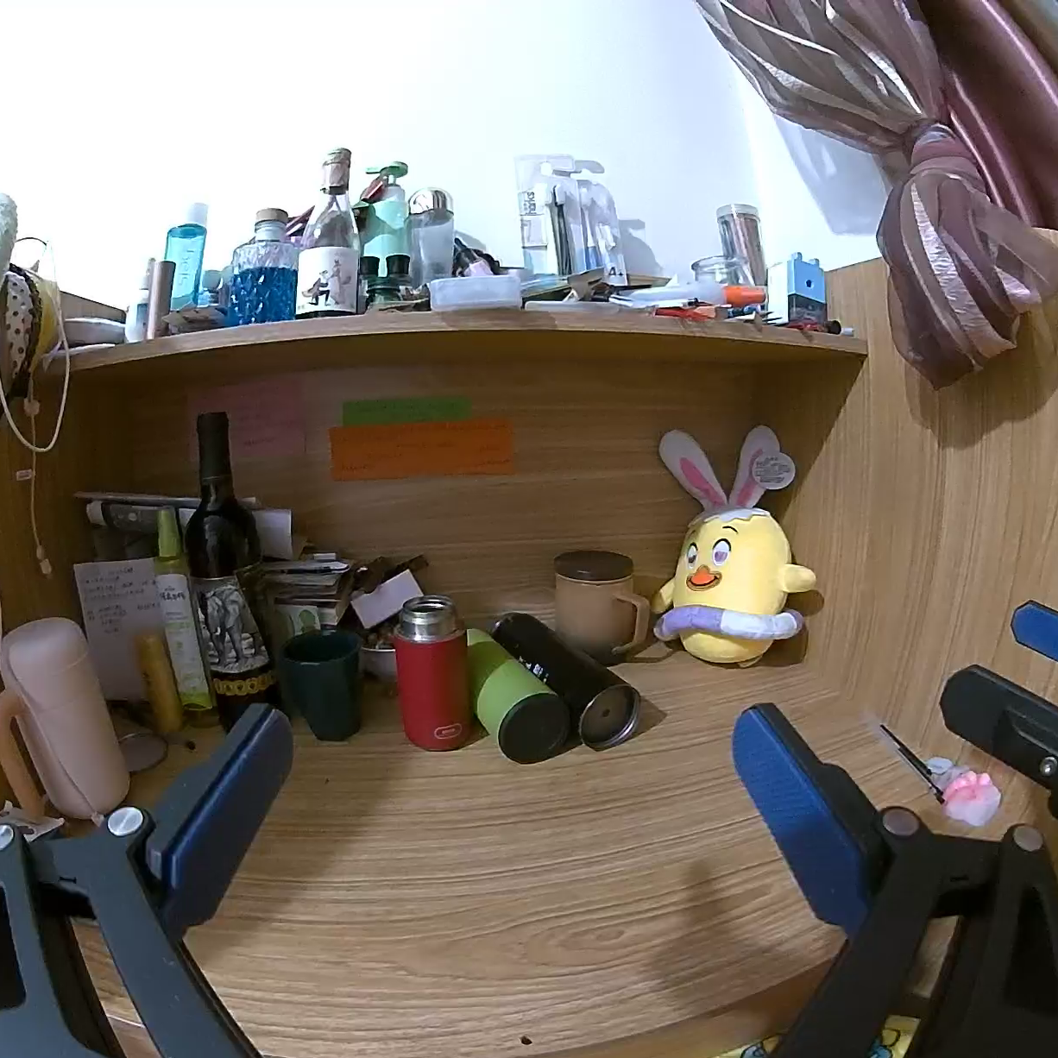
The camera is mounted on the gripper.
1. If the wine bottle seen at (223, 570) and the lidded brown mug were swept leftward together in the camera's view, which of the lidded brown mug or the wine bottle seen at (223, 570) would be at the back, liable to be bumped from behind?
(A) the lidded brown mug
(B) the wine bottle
(A) the lidded brown mug
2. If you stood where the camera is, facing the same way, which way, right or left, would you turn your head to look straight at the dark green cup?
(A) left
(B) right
(A) left
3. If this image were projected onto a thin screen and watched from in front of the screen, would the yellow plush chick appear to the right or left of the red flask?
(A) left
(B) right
(B) right
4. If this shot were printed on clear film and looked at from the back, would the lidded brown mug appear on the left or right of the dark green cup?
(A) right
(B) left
(B) left
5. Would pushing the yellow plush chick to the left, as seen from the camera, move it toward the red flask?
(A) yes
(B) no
(A) yes
